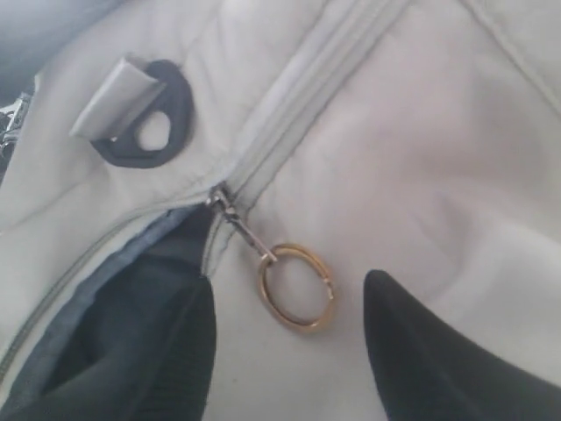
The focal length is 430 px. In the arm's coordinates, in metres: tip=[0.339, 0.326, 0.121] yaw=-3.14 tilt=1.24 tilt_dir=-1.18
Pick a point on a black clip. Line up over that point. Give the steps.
Black clip: at (150, 127)
Going straight down, the gripper lands at: (360, 346)
Offset right in the picture ≈ -0.030 m
Offset up in the picture ≈ 0.071 m
Picture right, in the arm's axes = (cos(yaw), sin(yaw)) = (cos(-3.14), sin(-3.14)) = (-1.000, -0.002)
Picture up, in the arm's axes = (-sin(yaw), cos(yaw)) = (0.002, -1.000)
Move = offset right × picture right + offset up × picture up = -0.030 × (-1.000, -0.002) + 0.071 × (0.002, -1.000) = (0.030, -0.071) m
Target = tip + move = (0.339, 0.326) + (0.030, -0.071) = (0.369, 0.255) m
Length of the move = √(0.030² + (-0.071)²) = 0.077 m
Lined up already (within 0.02 m)? 0.077 ≥ 0.02, so no
